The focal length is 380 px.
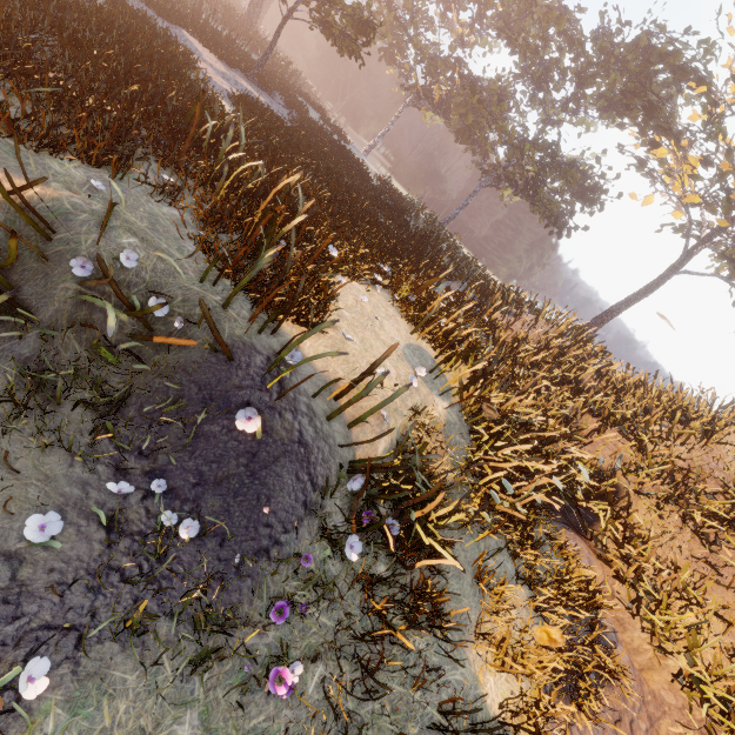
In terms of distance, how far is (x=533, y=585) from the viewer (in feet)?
21.2

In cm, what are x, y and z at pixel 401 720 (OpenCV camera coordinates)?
(34, 346, 371)

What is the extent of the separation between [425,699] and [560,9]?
4603 cm

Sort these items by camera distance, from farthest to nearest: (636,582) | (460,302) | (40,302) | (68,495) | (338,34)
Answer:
(338,34)
(460,302)
(636,582)
(40,302)
(68,495)

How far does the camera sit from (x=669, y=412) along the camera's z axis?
39.5 ft

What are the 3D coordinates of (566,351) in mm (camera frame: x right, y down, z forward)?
(7463, -620, 14076)

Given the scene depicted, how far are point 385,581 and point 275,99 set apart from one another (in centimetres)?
2225

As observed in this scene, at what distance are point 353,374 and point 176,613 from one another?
3.69 metres

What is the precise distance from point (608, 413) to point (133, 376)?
1275 cm

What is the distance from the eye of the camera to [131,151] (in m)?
5.58

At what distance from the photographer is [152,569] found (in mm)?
3251

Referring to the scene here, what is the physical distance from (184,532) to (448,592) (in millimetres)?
3263

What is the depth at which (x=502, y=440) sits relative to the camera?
25.0 feet

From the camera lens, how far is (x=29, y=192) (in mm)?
4104

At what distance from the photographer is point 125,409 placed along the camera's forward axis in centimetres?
424

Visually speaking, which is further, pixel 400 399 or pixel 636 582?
pixel 636 582

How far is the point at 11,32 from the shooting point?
548 centimetres

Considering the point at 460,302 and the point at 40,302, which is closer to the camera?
the point at 40,302

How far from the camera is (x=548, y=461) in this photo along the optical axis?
9.08m

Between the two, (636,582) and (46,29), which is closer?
(46,29)

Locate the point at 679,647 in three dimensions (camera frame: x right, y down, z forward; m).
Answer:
(6.44, 5.78, 7.77)

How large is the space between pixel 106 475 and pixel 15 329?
171cm

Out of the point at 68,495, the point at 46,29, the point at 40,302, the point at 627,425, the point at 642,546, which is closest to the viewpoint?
the point at 68,495
